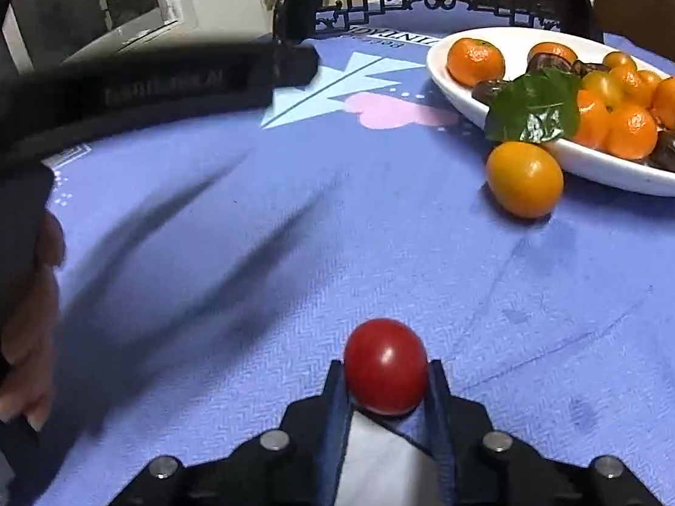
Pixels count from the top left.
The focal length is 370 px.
**In pixel coordinates where y counts downward from the top row, which of the red tomato at pixel x=385, y=359 or the green leaf at pixel x=534, y=107 has the larger y value?**
the red tomato

**If the green leaf at pixel x=534, y=107 is going to bump into the red tomato at pixel x=385, y=359 by moving sideways, it has to move which way in the picture, left or right?**
left

**From the camera's perspective, is 'to the left of the green leaf at pixel x=534, y=107' a wrong description of where the red tomato at pixel x=385, y=359 is?**
no

**To tow the white plate at pixel x=578, y=159 further from the centre of the photo, which side of it should the rope be tied to, left or right?**
right

**After applying np.flipud to the image, which would appear lower, the red tomato at pixel x=385, y=359 or the green leaf at pixel x=534, y=107?**
the green leaf

